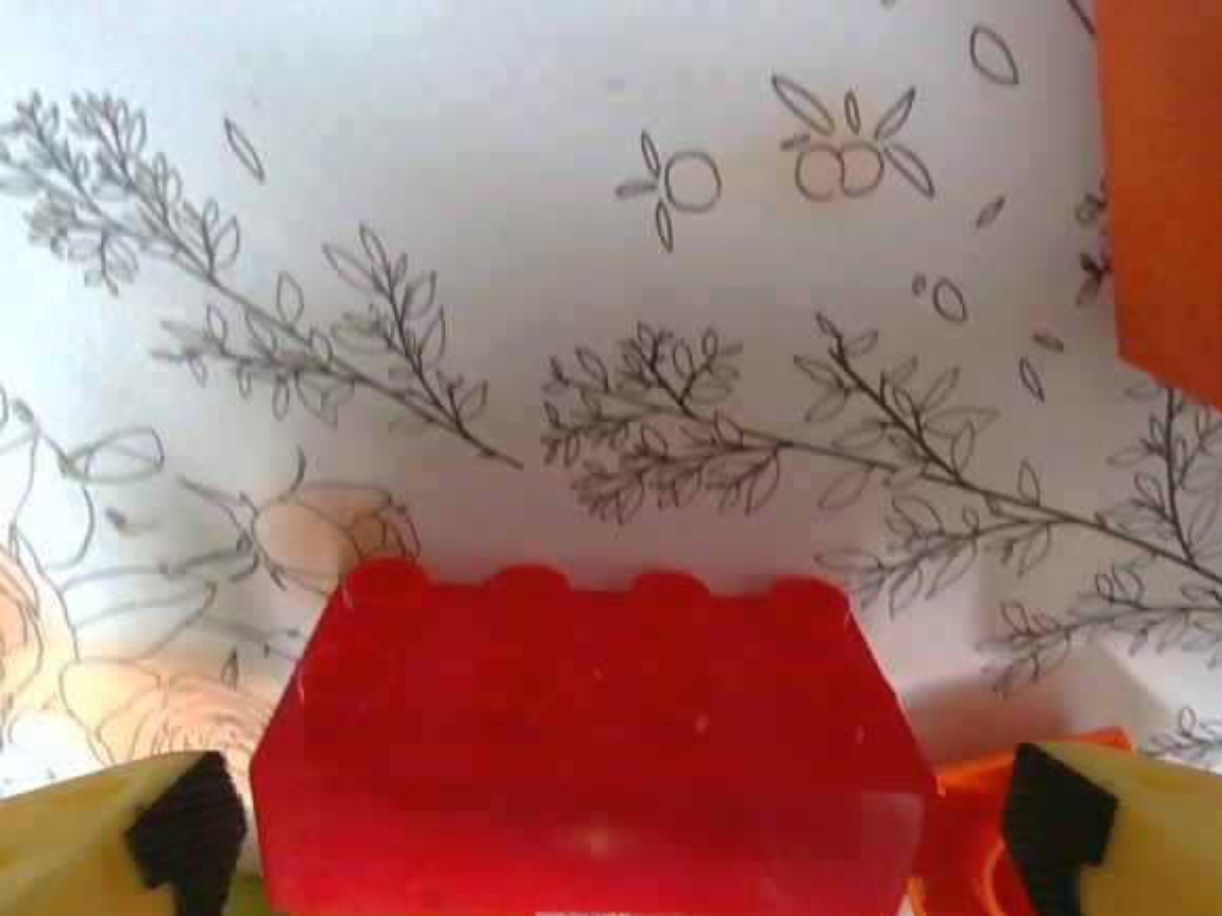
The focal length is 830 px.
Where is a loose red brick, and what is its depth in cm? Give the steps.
Position in the image: (587, 705)
Endpoints: (263, 735), (923, 753)
Size in pixels = √((923 - 263)² + (753 - 735)²) = 660 px
Real size ≈ 6.2 cm
Depth = focal length × real size / size in pixels = 830 × 6.2 / 660 = 7.8 cm
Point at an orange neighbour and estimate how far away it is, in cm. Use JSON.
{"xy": [961, 872], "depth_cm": 10.2}
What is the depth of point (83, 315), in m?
0.09
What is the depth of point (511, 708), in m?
0.08
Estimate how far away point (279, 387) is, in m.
0.09
